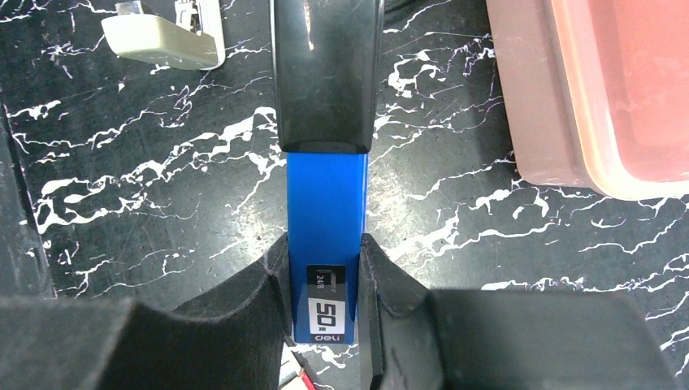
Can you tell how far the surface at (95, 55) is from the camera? 28.8 centimetres
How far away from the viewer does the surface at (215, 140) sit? 28.5 centimetres
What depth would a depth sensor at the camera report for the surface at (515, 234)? 28.0 centimetres
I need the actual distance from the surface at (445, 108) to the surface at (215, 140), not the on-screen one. 18.8 centimetres
